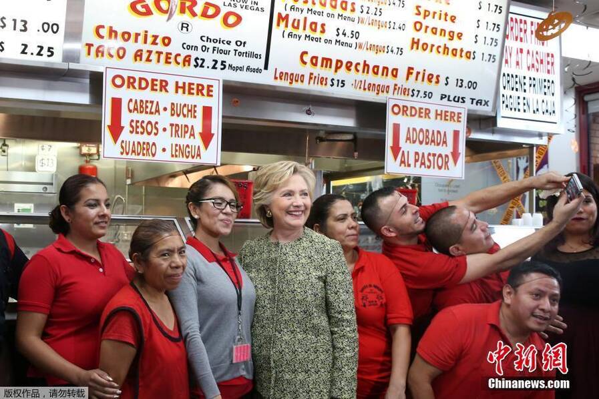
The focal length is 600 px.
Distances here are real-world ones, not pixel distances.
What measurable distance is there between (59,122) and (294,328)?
98.3 inches

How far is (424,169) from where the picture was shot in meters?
3.18

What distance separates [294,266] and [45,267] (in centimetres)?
83

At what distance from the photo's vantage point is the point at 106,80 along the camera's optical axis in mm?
2539

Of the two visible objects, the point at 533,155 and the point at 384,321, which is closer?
the point at 384,321

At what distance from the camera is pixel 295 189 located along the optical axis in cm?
223

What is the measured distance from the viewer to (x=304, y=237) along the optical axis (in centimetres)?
224

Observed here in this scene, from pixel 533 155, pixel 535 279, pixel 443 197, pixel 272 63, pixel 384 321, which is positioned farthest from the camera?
pixel 443 197

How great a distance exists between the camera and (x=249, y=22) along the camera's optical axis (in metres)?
2.93

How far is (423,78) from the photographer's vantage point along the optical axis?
3346 millimetres

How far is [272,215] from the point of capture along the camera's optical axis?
2.26 m

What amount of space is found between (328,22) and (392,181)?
2.60 m

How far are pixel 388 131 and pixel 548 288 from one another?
1360 mm

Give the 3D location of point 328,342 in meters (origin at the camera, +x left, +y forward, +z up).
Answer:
(-0.10, 2.12, -0.51)

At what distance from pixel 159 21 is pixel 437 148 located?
5.10 feet

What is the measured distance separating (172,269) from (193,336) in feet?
0.75

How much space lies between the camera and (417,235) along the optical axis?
98.0 inches

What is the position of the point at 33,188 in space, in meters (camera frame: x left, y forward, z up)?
(2.91, 6.55, 0.12)

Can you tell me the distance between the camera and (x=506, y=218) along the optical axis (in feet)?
14.0

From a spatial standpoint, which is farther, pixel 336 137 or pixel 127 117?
pixel 336 137

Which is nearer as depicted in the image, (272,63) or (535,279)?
(535,279)

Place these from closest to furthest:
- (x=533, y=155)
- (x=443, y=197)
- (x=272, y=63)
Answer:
(x=272, y=63) < (x=533, y=155) < (x=443, y=197)

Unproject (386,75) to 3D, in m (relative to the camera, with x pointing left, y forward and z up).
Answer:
(-0.47, 3.26, 0.68)
